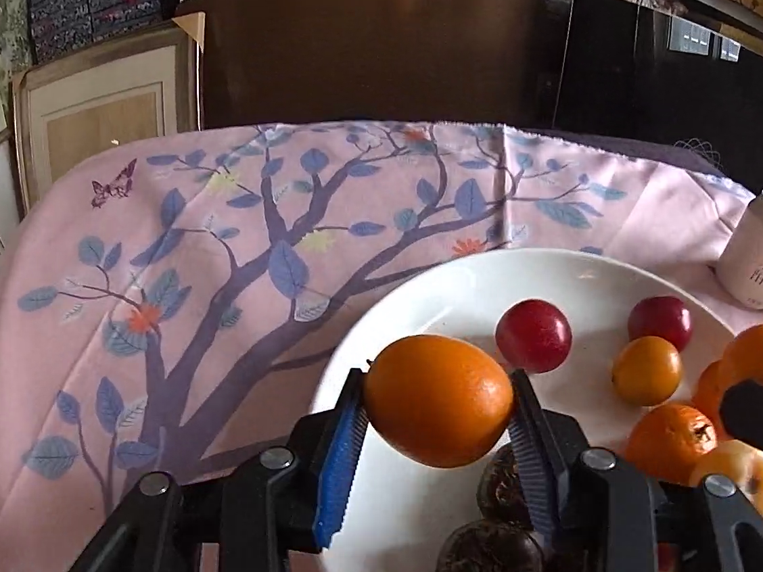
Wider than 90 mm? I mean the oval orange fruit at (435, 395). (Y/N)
N

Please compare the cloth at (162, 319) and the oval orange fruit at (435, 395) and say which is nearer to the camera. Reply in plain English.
Looks like the oval orange fruit.

